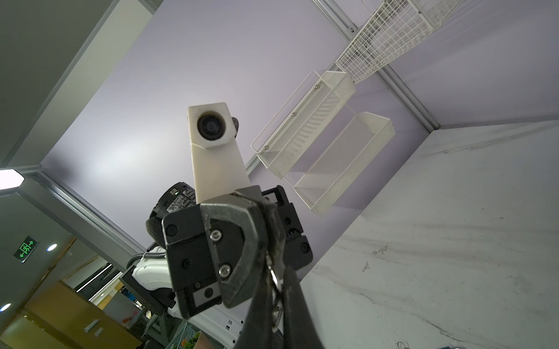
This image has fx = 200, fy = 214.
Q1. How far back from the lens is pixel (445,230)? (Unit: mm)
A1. 416 millimeters

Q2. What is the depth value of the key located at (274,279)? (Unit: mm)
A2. 85 millimeters

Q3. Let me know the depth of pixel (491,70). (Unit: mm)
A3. 442 millimeters

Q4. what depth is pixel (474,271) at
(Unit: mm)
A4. 333 millimeters

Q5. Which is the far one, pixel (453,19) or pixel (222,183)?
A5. pixel (453,19)

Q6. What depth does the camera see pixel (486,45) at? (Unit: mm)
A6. 414 millimeters

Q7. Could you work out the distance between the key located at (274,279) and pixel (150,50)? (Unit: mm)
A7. 782 millimeters

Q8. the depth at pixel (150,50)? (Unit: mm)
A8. 626 millimeters

